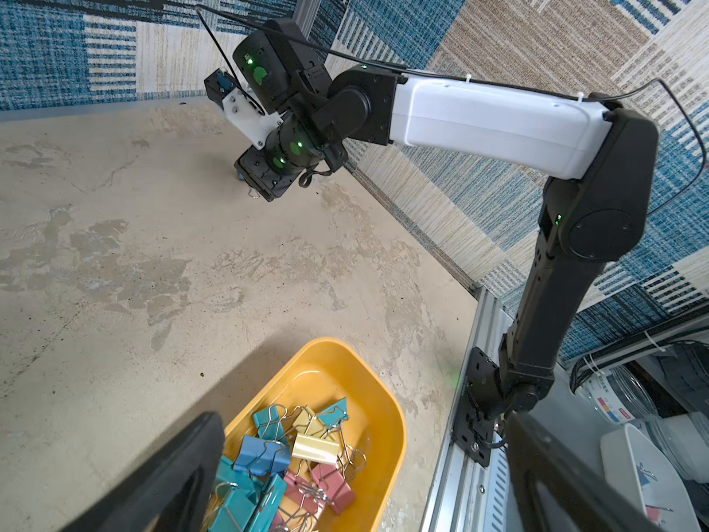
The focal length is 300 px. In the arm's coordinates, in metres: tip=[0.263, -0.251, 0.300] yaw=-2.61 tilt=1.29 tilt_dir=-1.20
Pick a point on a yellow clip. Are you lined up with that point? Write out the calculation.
Yellow clip: pixel (315, 449)
Going straight down, the gripper lands at: (214, 521)
Gap right in the picture: about 0.072 m
Gap up in the picture: about 0.053 m
Picture right, in the arm's axes = (cos(yaw), sin(yaw)) = (cos(-2.61), sin(-2.61)) = (-0.862, -0.507)
Picture up, in the arm's axes = (-sin(yaw), cos(yaw)) = (0.507, -0.862)
Move = gap right * picture right + gap up * picture up = 0.072 * (-0.862, -0.507) + 0.053 * (0.507, -0.862) = (-0.035, -0.082) m
Goal = tip + move = (0.263, -0.251) + (-0.035, -0.082) = (0.228, -0.333) m
Distance to move = sqrt((-0.035)^2 + (-0.082)^2) = 0.089 m
Lined up (within 0.02 m)? 0.089 >= 0.02, so no
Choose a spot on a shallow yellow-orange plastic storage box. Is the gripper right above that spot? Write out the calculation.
Shallow yellow-orange plastic storage box: pixel (326, 373)
Going straight down, the gripper lands at: (214, 521)
Gap right in the picture: about 0.093 m
Gap up in the picture: about 0.150 m
Picture right, in the arm's axes = (cos(yaw), sin(yaw)) = (cos(-2.61), sin(-2.61)) = (-0.862, -0.507)
Picture up, in the arm's axes = (-sin(yaw), cos(yaw)) = (0.507, -0.862)
Move = gap right * picture right + gap up * picture up = 0.093 * (-0.862, -0.507) + 0.150 * (0.507, -0.862) = (-0.004, -0.176) m
Goal = tip + move = (0.263, -0.251) + (-0.004, -0.176) = (0.259, -0.427) m
Distance to move = sqrt((-0.004)^2 + (-0.176)^2) = 0.176 m
Lined up (within 0.02 m)? 0.176 >= 0.02, so no
